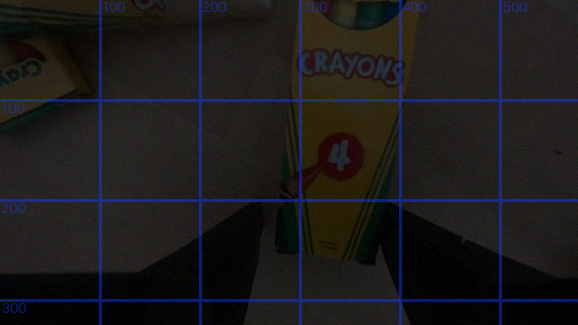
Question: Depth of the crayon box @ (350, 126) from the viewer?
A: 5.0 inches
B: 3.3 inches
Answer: B

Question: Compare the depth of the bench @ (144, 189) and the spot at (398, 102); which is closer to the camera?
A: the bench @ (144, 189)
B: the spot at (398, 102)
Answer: B

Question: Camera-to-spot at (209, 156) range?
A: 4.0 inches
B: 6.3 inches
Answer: A

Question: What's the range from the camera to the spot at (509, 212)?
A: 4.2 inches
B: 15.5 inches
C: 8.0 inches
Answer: A

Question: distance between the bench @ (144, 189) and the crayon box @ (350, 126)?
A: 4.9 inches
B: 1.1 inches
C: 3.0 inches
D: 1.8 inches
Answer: C

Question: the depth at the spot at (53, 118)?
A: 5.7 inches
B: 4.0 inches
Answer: B

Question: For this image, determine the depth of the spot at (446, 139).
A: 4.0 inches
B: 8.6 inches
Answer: A

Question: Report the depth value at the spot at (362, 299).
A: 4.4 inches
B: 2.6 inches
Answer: A

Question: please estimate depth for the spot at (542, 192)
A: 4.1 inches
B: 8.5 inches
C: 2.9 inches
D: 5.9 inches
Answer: A

